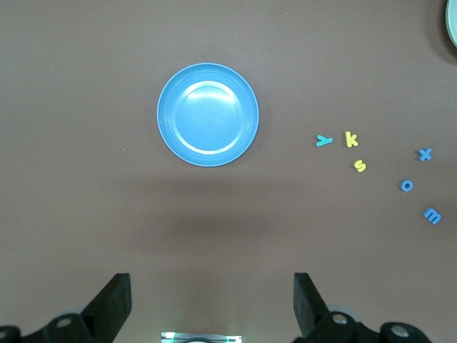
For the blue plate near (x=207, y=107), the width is 20 cm.
